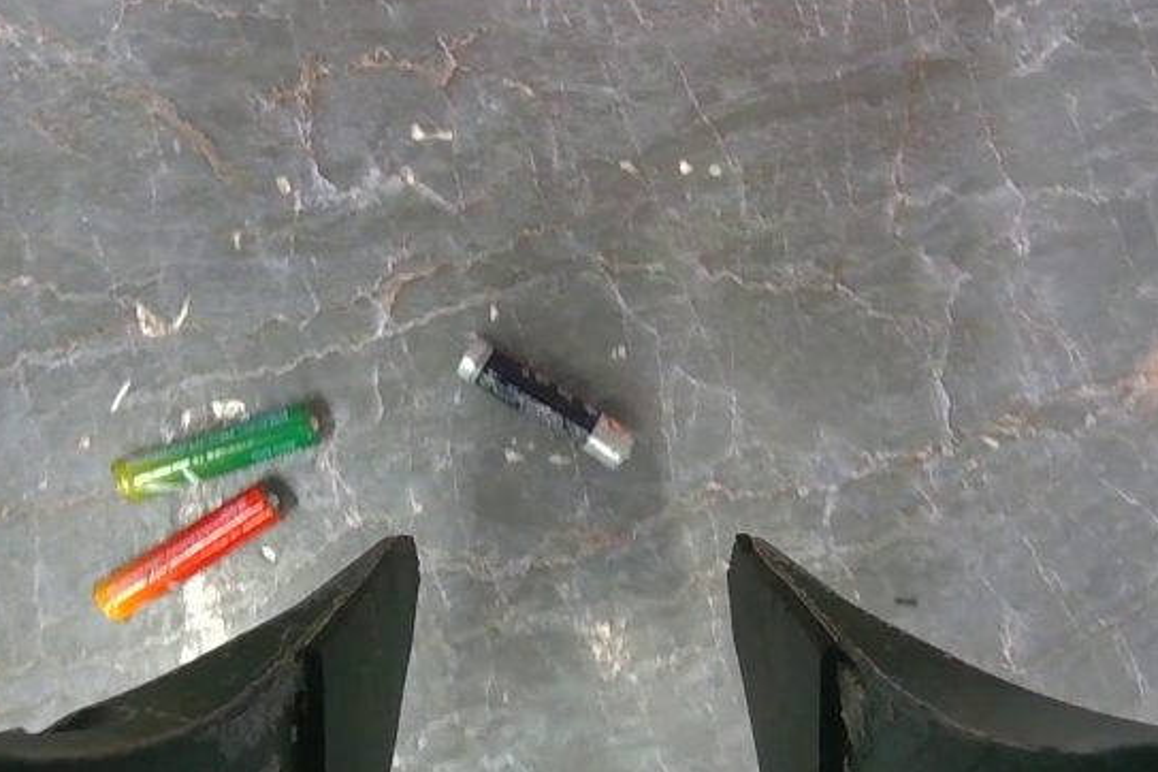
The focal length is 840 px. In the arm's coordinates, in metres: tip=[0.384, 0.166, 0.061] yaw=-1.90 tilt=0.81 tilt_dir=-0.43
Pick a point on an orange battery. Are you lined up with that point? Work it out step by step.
Orange battery: pixel (167, 566)
Spot straight below the gripper: (548, 518)
Offset right in the image ≈ -0.083 m
Offset up in the image ≈ -0.007 m
Image right, in the arm's axes = (cos(yaw), sin(yaw)) = (cos(-1.90), sin(-1.90)) = (-0.323, -0.946)
Image up, in the arm's axes = (-sin(yaw), cos(yaw)) = (0.946, -0.323)
Move = offset right × image right + offset up × image up = -0.083 × (-0.323, -0.946) + (-0.007) × (0.946, -0.323) = (0.020, 0.081) m
Target = tip + move = (0.384, 0.166) + (0.020, 0.081) = (0.404, 0.247) m
Length of the move = √(0.020² + 0.081²) = 0.083 m
Lined up (within 0.02 m)? 0.083 ≥ 0.02, so no
